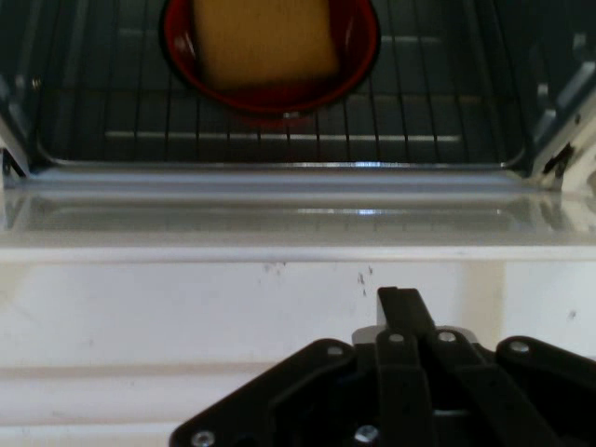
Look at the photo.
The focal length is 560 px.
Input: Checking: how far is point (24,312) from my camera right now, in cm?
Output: 41.5
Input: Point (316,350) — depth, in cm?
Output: 13.2
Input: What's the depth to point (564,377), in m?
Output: 0.122
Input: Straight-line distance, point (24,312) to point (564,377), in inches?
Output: 15.4
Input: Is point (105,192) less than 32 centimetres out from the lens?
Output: no
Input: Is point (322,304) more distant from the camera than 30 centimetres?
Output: yes
